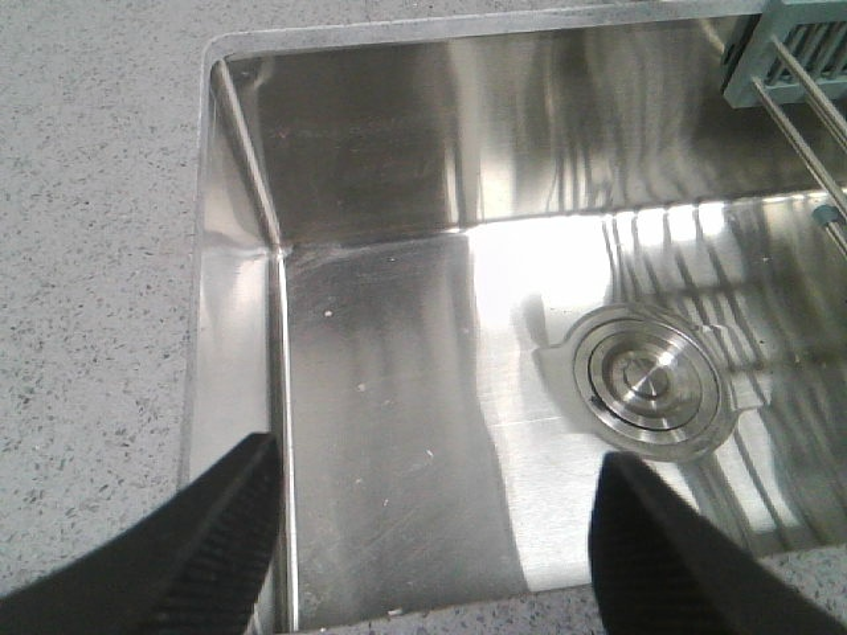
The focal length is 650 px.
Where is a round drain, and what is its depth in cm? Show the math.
Position in the image: (649, 377)
Edge pixels: (614, 307), (683, 458)
Apparent size = √((683 - 614)² + (458 - 307)²) = 166 px
Real size ≈ 12.9 cm
Depth = focal length × real size / apparent size = 650 × 12.9 / 166 = 50.5 cm
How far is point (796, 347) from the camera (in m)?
0.523
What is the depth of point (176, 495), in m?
0.090
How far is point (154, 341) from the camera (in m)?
0.273
